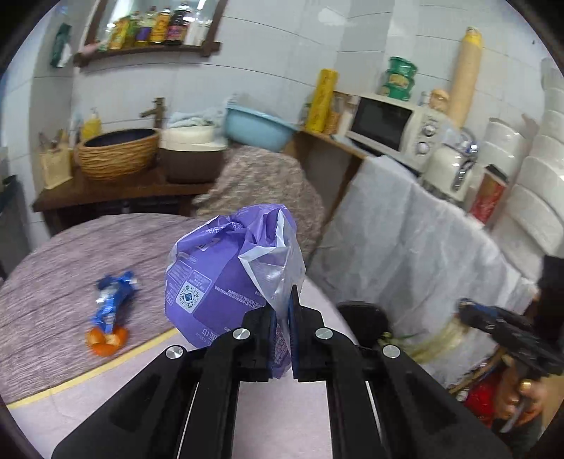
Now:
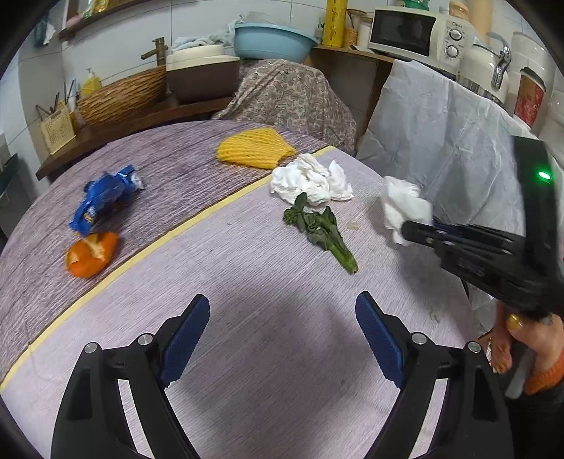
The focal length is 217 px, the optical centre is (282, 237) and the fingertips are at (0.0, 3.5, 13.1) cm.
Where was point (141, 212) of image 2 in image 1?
[141, 311]
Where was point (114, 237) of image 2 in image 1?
[124, 332]
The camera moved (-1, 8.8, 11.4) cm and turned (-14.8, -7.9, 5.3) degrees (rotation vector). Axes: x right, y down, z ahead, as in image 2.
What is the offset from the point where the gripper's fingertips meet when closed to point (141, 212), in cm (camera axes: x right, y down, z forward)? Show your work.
In image 1: (141, 311)
Lens distortion: too large to triangulate
Estimated depth ≈ 21.9 cm
Right of the camera ≈ -16.8 cm
Down from the camera ≈ -3.0 cm
From the fingertips = (right, down, depth) - fingertips = (-16.8, -3.0, 21.9) - (0.0, 3.5, 13.1) = (-16.8, -6.5, 8.8) cm
Would the fingertips close on that exact spot? no
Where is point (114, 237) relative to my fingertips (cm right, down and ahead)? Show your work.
In image 1: (124, 332)
Lens distortion: too large to triangulate
Estimated depth ≈ 17.1 cm
Right of the camera ≈ -17.0 cm
Down from the camera ≈ 0.0 cm
From the fingertips = (right, down, depth) - fingertips = (-17.0, 0.0, 17.1) - (0.0, 3.5, 13.1) = (-17.0, -3.5, 4.0) cm
Would the fingertips close on that exact spot? no
